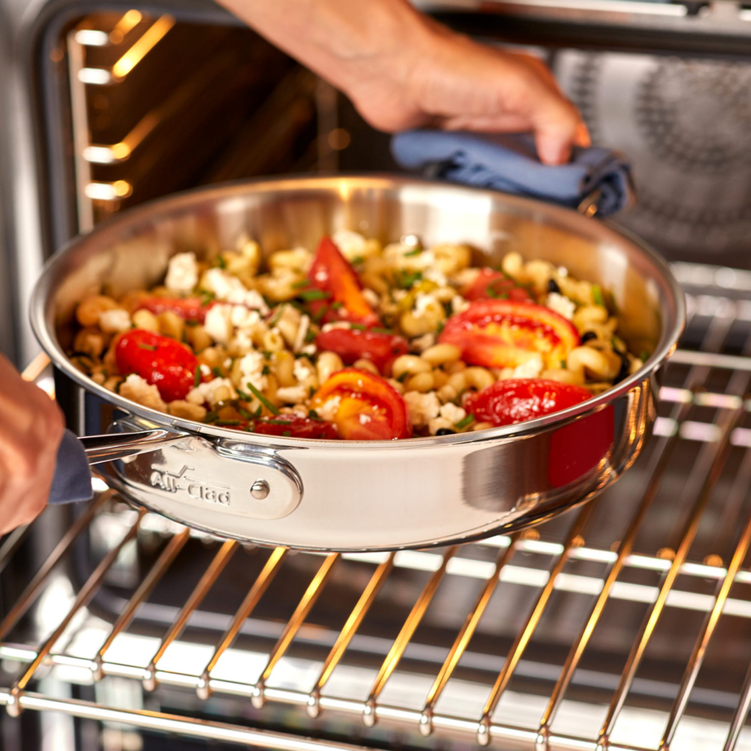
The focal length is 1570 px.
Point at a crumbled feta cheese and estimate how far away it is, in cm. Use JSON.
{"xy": [211, 392], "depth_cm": 68.4}
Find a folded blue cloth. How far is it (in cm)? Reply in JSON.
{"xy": [517, 166], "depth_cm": 79.8}
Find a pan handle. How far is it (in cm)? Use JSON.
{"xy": [126, 444], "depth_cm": 59.7}
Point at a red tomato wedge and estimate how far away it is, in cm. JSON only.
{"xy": [510, 334], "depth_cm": 73.1}
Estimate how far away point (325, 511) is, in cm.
60.9
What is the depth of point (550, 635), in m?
0.879
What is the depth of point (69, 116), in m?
0.818
